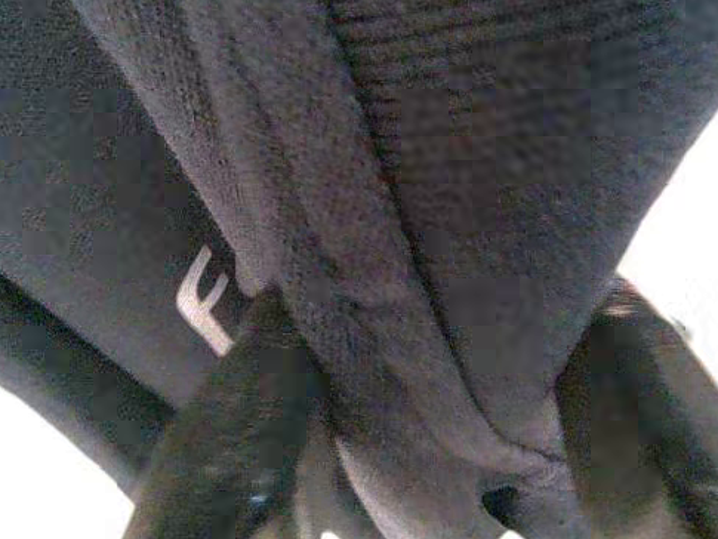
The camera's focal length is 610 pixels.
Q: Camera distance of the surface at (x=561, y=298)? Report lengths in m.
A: 0.07 m
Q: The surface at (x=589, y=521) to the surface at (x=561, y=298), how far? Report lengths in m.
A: 0.03 m
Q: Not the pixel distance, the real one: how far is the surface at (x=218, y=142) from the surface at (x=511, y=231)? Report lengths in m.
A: 0.03 m
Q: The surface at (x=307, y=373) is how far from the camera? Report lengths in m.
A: 0.07 m
